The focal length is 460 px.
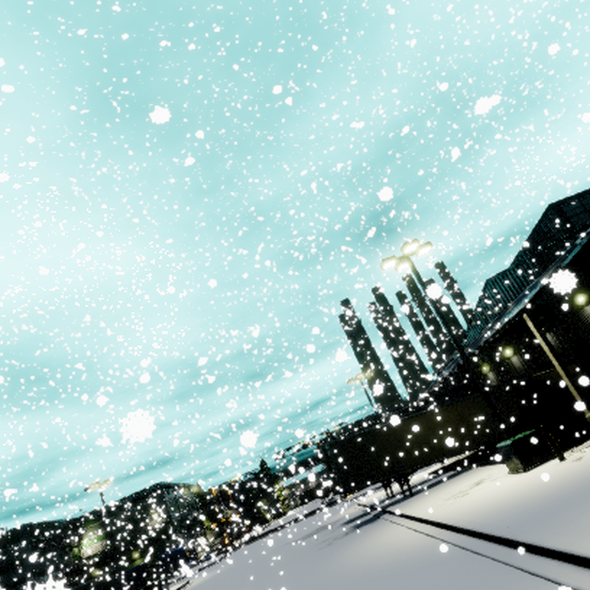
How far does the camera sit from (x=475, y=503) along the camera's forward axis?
14.0 meters

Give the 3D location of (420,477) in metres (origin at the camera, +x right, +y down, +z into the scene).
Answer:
(9.89, 14.42, 35.91)

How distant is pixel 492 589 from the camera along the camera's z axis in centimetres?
738

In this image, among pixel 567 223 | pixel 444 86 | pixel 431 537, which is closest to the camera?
pixel 444 86

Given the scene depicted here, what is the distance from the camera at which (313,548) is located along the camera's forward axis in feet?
78.5

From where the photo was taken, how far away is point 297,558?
74.6 ft

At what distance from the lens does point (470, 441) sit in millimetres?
25156

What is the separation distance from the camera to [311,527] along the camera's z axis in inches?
1582

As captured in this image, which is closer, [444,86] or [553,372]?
[444,86]

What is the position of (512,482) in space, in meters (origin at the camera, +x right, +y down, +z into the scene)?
(7.12, 6.12, 14.83)

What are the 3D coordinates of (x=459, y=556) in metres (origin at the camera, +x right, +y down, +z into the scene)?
(3.70, 5.86, 10.20)

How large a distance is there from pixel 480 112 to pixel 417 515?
16733mm

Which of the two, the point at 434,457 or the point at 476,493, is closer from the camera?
the point at 476,493

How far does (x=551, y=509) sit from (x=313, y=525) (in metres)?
35.9

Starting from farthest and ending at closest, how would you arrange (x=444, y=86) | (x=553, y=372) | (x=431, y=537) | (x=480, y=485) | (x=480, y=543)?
(x=553, y=372)
(x=480, y=485)
(x=431, y=537)
(x=480, y=543)
(x=444, y=86)

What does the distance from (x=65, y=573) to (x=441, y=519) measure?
264ft

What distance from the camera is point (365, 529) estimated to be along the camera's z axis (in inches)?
867

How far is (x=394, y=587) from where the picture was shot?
1003 centimetres

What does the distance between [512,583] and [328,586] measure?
7.45 meters

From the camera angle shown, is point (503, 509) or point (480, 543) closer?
point (480, 543)

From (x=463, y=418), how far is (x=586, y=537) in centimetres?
1966

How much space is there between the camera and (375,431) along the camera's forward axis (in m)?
25.6

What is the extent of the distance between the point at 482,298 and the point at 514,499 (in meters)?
24.6
